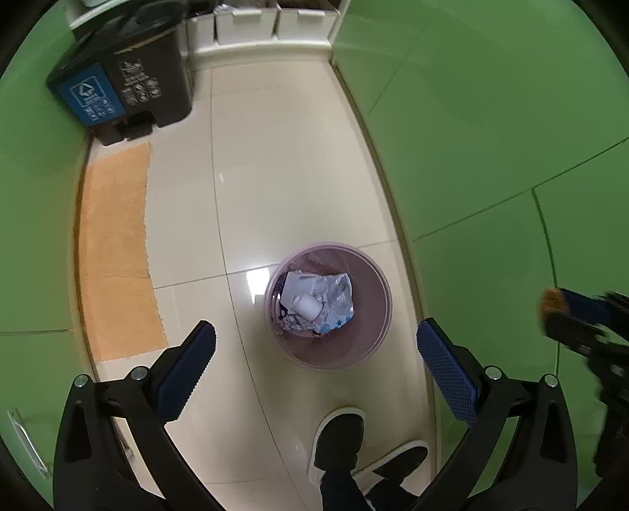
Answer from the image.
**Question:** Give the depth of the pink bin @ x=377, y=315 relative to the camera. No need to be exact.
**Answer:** The estimated depth of the pink bin @ x=377, y=315 from the camera is 42 centimetres.

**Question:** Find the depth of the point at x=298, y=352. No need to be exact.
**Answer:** From where the picture was taken, the point at x=298, y=352 is about 42 centimetres away.

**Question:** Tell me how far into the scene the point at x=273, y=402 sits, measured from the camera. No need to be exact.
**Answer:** From where the picture was taken, the point at x=273, y=402 is about 51 centimetres away.

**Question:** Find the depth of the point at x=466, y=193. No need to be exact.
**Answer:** From the viewpoint of this photo, the point at x=466, y=193 is 38 centimetres away.

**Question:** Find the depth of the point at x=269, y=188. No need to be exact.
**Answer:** From the look of it, the point at x=269, y=188 is 61 centimetres from the camera.

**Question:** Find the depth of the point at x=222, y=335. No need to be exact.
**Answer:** Relative to the camera, the point at x=222, y=335 sits at a depth of 52 centimetres.

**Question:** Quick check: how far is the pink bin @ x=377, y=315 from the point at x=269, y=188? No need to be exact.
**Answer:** From the pink bin @ x=377, y=315 to the point at x=269, y=188 it is 41 centimetres.

